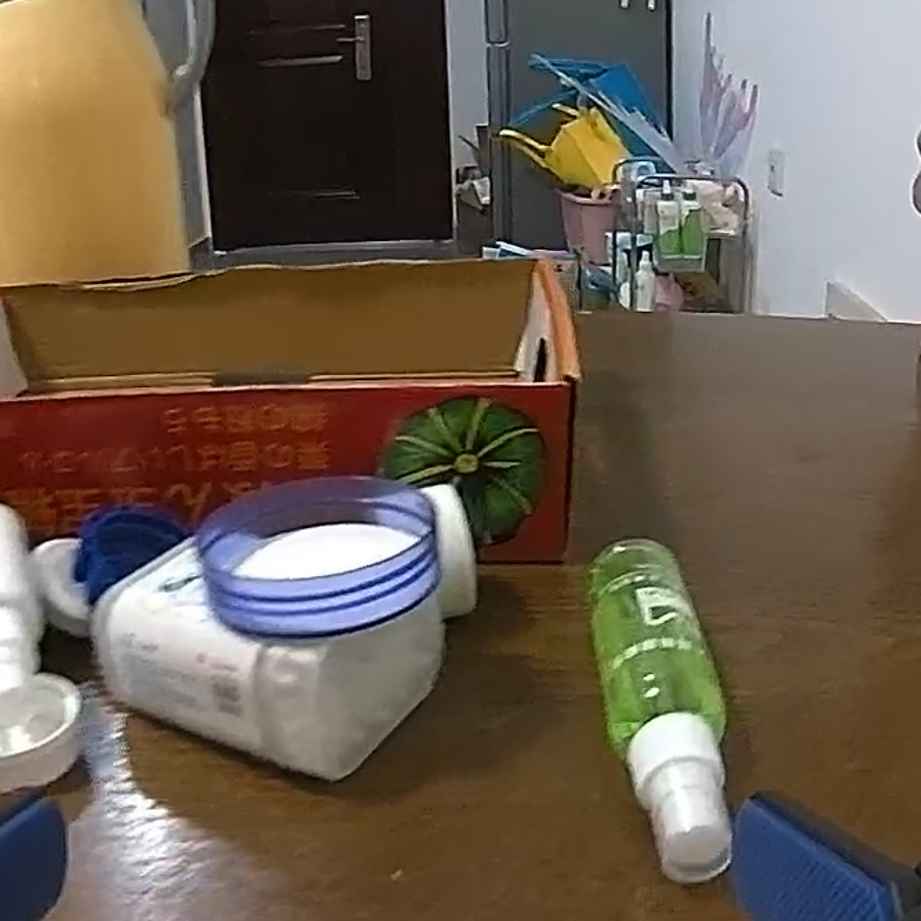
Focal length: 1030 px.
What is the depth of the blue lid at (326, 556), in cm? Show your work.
Physical size ≈ 6.0 cm
Opposite edges: (205, 579), (435, 536)
Size in the image = sqrt((435 - 205)^2 + (579 - 536)^2) = 234 px
Distance = focal length * physical size / size in the image = 1030 * 6.0 / 234 = 26.4 cm
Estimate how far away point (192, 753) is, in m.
0.290
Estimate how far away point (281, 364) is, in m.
0.583
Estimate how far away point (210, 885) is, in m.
0.242
